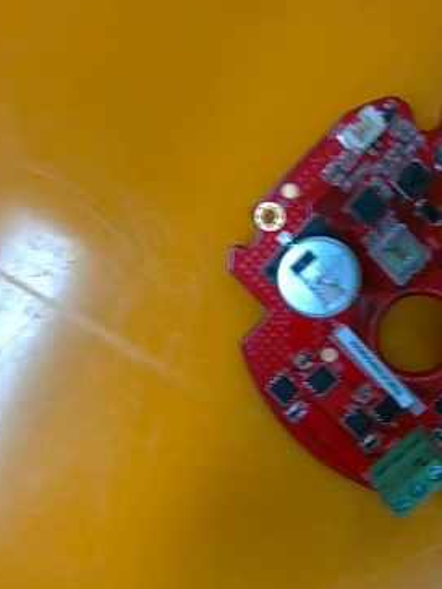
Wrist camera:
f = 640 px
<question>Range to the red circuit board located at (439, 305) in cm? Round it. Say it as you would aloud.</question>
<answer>Fourteen centimetres</answer>
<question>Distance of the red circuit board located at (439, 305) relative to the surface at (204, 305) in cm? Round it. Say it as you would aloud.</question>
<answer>Five centimetres</answer>
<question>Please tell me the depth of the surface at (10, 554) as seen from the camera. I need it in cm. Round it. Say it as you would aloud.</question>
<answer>Fifteen centimetres</answer>
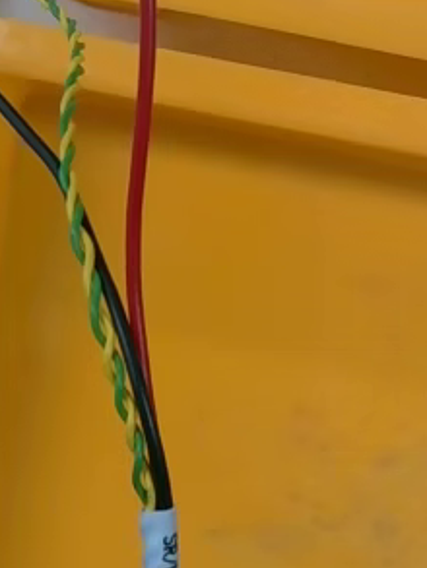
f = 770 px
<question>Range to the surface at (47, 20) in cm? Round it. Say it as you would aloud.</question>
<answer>Twenty-seven centimetres</answer>
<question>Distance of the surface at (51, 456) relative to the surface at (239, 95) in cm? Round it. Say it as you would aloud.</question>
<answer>Seventeen centimetres</answer>
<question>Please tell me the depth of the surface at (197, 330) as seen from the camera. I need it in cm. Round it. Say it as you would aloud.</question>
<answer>Twenty-nine centimetres</answer>
